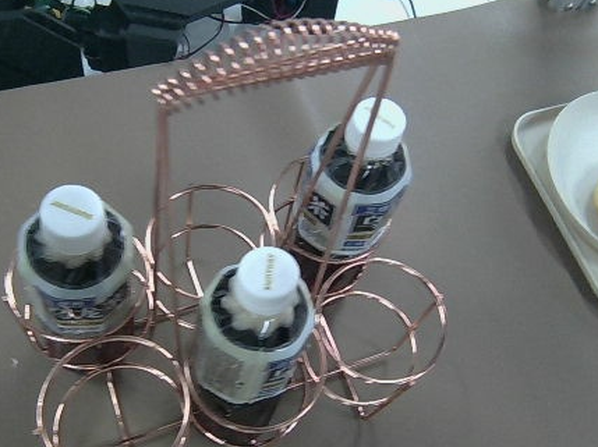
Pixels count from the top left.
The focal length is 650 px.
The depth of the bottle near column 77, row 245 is 31.2 cm.
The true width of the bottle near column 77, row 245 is 5.8 cm.
